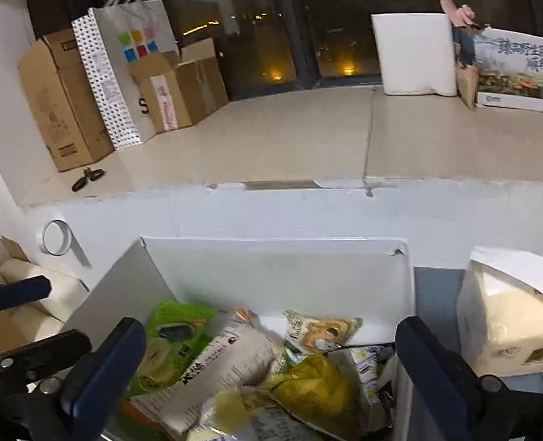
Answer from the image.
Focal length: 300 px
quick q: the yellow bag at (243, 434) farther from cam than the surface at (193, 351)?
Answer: nope
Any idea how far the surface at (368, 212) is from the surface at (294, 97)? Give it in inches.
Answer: 19.4
